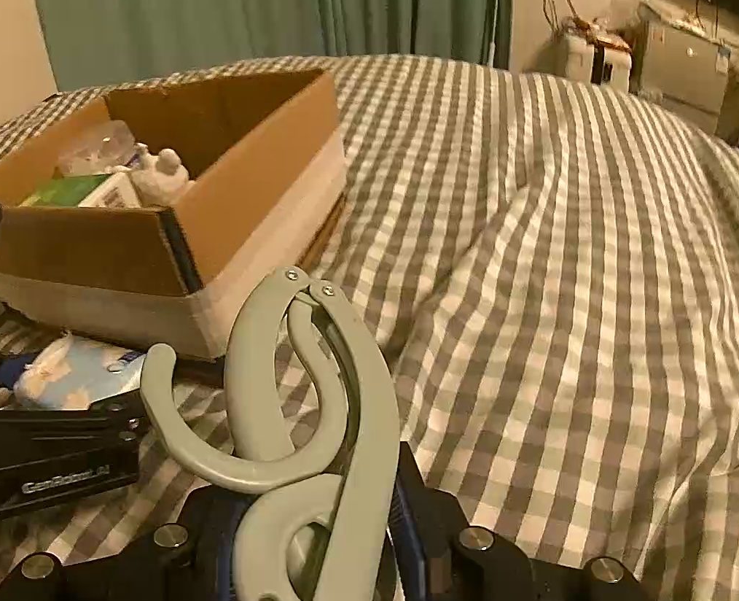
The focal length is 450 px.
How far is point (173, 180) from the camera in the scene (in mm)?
271

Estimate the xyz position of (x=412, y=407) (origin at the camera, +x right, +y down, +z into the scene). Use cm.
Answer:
(1.8, 4.4, 18.3)

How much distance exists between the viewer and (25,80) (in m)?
0.60

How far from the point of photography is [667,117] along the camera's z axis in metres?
0.43

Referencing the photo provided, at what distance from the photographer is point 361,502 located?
86 millimetres

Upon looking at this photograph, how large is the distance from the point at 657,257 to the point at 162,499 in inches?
12.25

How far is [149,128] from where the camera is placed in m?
0.33

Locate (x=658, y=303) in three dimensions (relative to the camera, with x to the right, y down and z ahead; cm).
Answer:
(16.9, -0.2, 22.4)

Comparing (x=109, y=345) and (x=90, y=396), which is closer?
(x=90, y=396)

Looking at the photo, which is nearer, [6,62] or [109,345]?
[109,345]

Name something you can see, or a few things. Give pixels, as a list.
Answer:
- grey folding hook-shaped hanger (316, 473)

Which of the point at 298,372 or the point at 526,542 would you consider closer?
the point at 526,542

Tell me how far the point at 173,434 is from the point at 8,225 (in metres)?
0.18

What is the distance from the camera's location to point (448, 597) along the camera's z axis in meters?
0.07

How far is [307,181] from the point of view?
251 mm

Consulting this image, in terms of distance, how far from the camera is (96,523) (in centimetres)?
14.5

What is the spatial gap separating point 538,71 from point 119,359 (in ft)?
7.12

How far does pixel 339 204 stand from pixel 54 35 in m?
0.89
